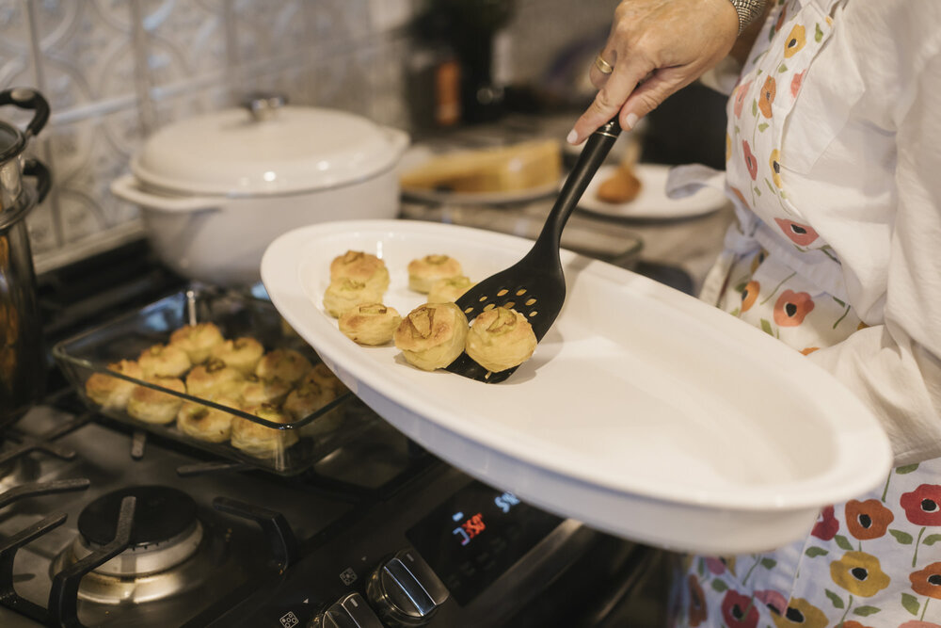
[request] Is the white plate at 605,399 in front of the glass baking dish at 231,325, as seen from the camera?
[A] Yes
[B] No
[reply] [A] Yes
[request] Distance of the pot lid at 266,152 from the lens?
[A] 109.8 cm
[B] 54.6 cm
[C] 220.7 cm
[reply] [A] 109.8 cm
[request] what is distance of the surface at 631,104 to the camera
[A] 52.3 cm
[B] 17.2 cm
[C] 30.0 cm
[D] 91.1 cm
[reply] [D] 91.1 cm
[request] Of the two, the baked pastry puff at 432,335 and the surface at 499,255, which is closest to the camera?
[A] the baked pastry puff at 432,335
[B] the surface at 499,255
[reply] [A] the baked pastry puff at 432,335
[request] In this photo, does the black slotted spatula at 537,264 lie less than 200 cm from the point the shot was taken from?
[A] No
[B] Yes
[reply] [B] Yes
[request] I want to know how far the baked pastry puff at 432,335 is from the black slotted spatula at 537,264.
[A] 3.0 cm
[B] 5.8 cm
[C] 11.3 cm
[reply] [C] 11.3 cm
